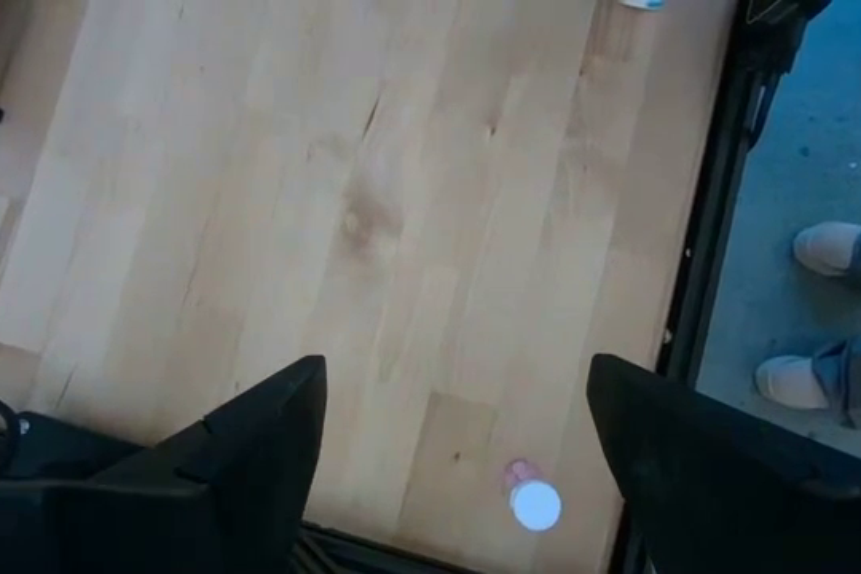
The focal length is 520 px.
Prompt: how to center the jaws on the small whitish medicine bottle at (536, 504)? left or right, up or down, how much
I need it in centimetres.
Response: 6.5 cm right / 16.0 cm down

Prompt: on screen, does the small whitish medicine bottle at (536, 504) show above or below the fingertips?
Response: below

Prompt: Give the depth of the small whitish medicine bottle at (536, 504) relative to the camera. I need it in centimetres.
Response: approximately 29.5 cm

